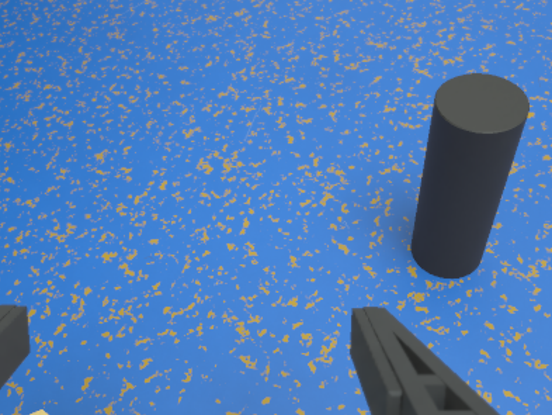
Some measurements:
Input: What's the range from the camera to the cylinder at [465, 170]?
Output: 17.0 cm
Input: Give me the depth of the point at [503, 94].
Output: 16.7 cm
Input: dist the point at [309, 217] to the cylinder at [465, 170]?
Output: 7.7 cm
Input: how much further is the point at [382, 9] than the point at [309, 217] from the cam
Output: 8.6 cm
